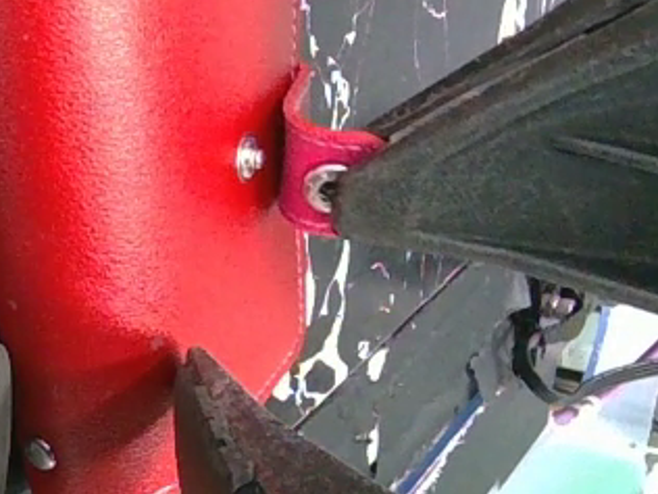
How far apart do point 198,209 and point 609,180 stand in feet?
0.212

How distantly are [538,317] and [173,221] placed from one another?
29.0 cm

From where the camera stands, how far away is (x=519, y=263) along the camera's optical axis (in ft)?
0.527

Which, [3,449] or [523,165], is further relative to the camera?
[523,165]

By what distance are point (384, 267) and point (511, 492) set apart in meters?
0.216

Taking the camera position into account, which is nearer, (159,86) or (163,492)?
(159,86)

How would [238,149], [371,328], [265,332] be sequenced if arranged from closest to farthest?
[238,149] → [265,332] → [371,328]

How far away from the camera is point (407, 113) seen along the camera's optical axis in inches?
6.25

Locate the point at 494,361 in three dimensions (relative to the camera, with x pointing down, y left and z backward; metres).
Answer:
(0.046, -0.063, -0.388)

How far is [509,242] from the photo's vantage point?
0.528ft

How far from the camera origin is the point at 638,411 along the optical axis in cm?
70.5

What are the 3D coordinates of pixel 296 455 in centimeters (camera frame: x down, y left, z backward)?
(2.2, 0.4, -9.8)

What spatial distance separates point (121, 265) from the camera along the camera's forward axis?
0.434 feet

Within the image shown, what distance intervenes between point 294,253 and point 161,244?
1.88 inches

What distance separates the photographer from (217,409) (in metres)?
0.112

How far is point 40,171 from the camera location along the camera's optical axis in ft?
0.399

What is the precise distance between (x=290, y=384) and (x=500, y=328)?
16.9 centimetres

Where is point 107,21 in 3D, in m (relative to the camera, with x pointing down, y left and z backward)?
(-0.030, 0.029, -0.116)

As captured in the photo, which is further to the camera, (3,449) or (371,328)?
(371,328)

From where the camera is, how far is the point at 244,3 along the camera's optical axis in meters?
0.137

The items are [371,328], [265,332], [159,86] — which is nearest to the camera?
[159,86]

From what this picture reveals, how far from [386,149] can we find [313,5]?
0.071m

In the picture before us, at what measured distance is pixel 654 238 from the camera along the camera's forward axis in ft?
0.530
